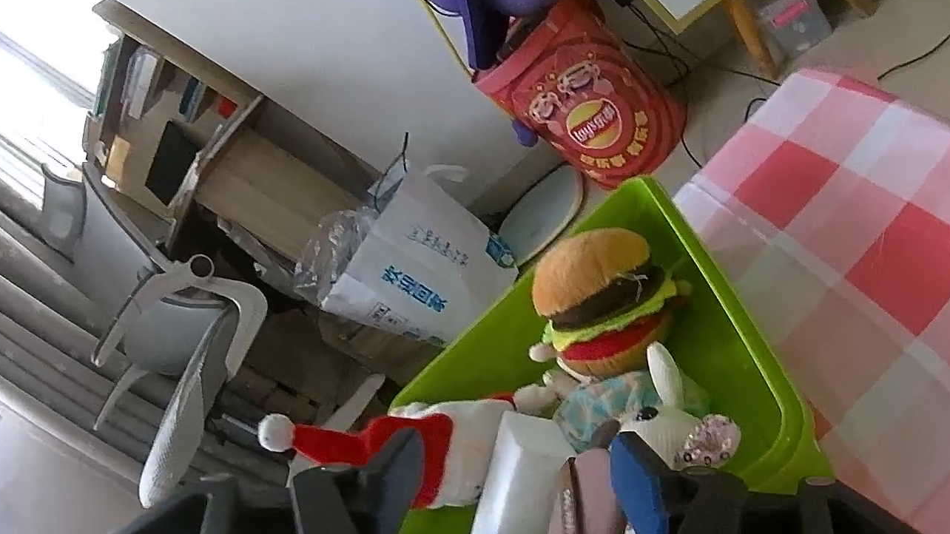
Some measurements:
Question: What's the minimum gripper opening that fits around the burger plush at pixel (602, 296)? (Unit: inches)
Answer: 3.0in

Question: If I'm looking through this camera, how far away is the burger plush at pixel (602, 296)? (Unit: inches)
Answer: 10.6in

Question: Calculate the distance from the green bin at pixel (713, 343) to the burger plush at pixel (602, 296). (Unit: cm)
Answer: 6.3cm

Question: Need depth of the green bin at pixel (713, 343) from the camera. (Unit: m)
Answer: 0.269m

